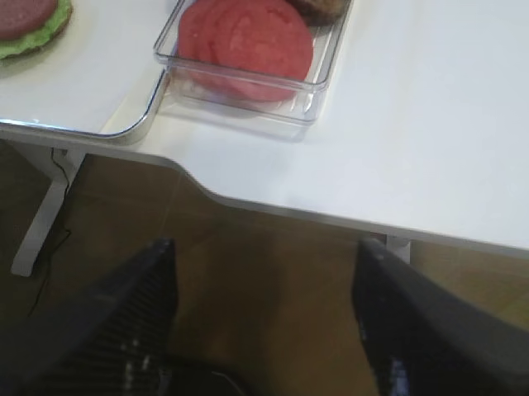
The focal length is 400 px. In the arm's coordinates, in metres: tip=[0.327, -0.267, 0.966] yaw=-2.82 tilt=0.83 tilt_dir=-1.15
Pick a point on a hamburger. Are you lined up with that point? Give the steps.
Hamburger: pixel (30, 22)
Where the gripper would land, going straight down: (306, 367)
Gap right in the image: about -0.214 m
Gap up in the image: about 0.245 m
Image right, in the arm's axes = (cos(yaw), sin(yaw)) = (cos(-2.82), sin(-2.82)) = (-0.949, -0.316)
Image up, in the arm's axes = (-sin(yaw), cos(yaw)) = (0.316, -0.949)
Move = gap right * image right + gap up * image up = -0.214 * (-0.949, -0.316) + 0.245 * (0.316, -0.949) = (0.281, -0.165) m
Target = tip + move = (0.327, -0.267) + (0.281, -0.165) = (0.608, -0.432) m
Length of the move = sqrt(0.281^2 + (-0.165)^2) = 0.326 m
Lined up (within 0.02 m)? 0.326 >= 0.02, so no
